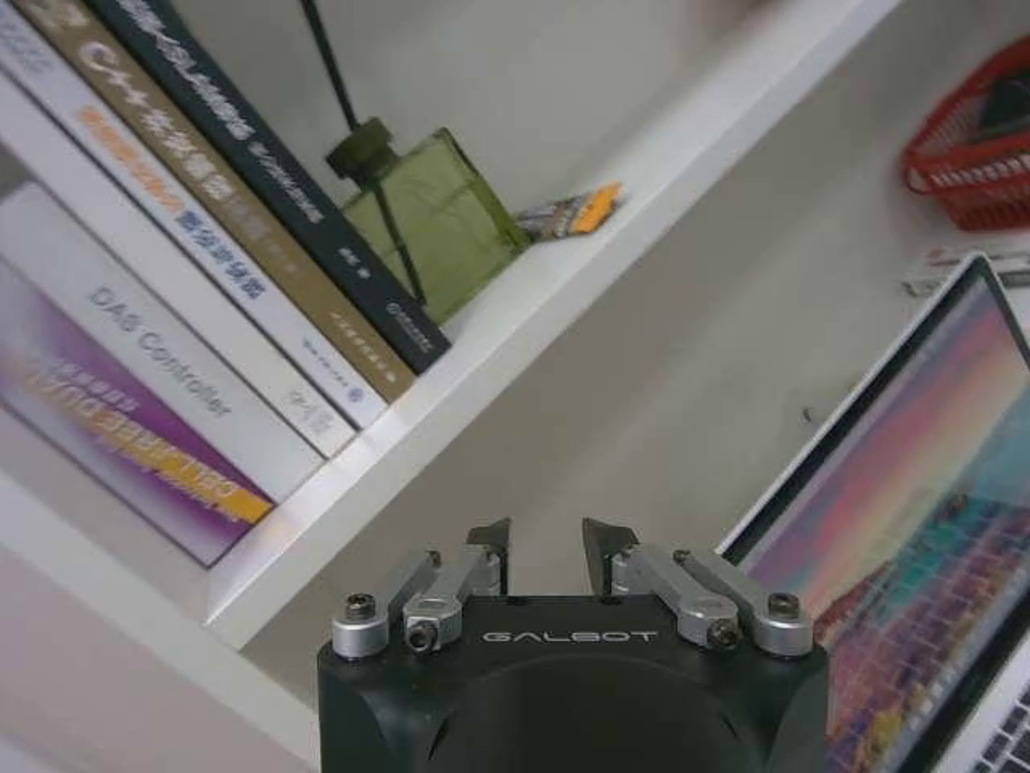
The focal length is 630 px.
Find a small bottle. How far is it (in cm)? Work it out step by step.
Position in the image: (459, 234)
Edges: (360, 127), (485, 283)
Span in pixels = sqrt((485 - 360)^2 + (283 - 127)^2) = 200 px
Physical span: about 11.3 cm
Depth = focal length * physical span / span in pixels = 630 * 11.3 / 200 = 35.6 cm
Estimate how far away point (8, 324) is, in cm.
25.5
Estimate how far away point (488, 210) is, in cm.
38.8
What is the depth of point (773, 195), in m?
0.648
